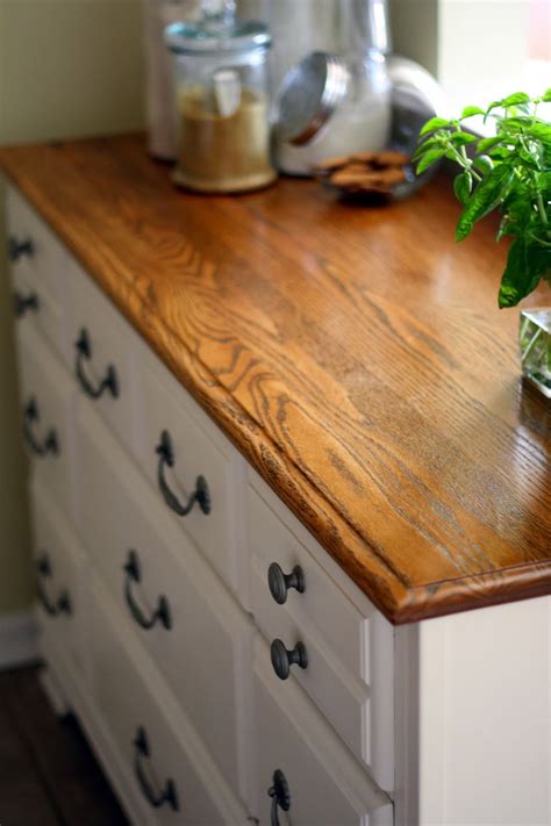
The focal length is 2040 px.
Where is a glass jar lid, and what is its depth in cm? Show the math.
Location: (216, 36)
Edges: (165, 38), (270, 35)
Size in pixels = √((270 − 165)² + (38 − 35)²) = 105 px
True size ≈ 11.4 cm
Distance from the camera = focal length × true size ÷ size in pixels = 2040 × 11.4 ÷ 105 = 221.5 cm
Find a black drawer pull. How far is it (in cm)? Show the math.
Location: (145, 782)
Edges: (136, 732), (174, 811)
Size in pixels = √((174 − 136)² + (811 − 732)²) = 88 px
True size ≈ 9.2 cm
Distance from the camera = focal length × true size ÷ size in pixels = 2040 × 9.2 ÷ 88 = 213.3 cm
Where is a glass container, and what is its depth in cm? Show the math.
Location: (221, 103)
Edges: (216, 13), (226, 192)
Size in pixels = √((226 − 216)² + (192 − 13)²) = 179 px
True size ≈ 19.6 cm
Distance from the camera = focal length × true size ÷ size in pixels = 2040 × 19.6 ÷ 179 = 223.4 cm
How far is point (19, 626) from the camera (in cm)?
279.0
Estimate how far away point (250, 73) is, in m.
2.230
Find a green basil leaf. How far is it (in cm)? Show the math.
Location: (484, 199)
Edges: (456, 239), (507, 166)
Size in pixels = √((507 − 456)² + (239 − 166)²) = 89 px
True size ≈ 7.1 cm
Distance from the camera = focal length × true size ÷ size in pixels = 2040 × 7.1 ÷ 89 = 162.7 cm
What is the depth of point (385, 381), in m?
1.745
